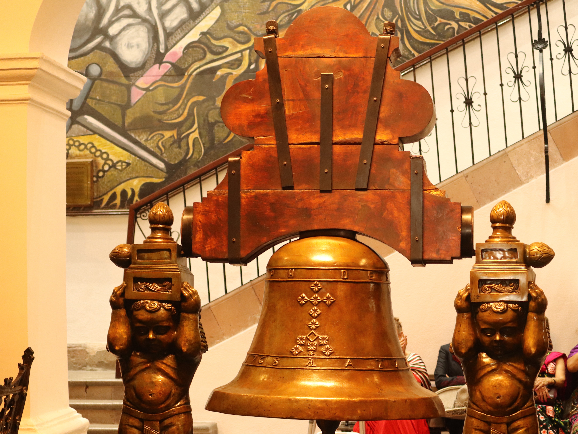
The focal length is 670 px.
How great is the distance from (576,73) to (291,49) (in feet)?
18.4

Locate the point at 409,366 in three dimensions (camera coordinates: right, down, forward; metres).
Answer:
(0.76, 0.94, 4.25)

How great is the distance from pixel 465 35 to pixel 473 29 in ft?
0.44

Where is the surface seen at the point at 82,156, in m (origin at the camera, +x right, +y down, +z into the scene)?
(-2.39, -0.69, 7.77)

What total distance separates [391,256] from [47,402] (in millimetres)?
3285

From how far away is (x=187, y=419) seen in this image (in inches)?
76.7

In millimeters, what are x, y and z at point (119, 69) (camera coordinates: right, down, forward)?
(-1969, -1709, 7824)

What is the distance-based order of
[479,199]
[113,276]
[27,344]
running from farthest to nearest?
[113,276], [479,199], [27,344]

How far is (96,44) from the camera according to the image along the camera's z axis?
7836 millimetres

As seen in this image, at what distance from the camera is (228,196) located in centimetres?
197

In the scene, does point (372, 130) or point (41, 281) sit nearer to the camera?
point (372, 130)

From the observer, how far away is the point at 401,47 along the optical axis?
24.2 ft

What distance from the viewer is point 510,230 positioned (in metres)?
1.97

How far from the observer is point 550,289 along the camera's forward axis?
5504 mm

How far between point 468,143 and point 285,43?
209 inches

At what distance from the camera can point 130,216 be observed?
6.69 metres

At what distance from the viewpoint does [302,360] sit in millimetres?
1820

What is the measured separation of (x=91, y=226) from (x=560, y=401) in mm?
5136

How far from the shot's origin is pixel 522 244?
1.85m

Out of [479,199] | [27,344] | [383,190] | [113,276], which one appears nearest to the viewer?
[383,190]

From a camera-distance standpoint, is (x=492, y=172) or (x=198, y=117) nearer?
(x=492, y=172)

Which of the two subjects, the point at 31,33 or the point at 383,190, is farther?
the point at 31,33

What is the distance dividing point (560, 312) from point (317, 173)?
4.26m
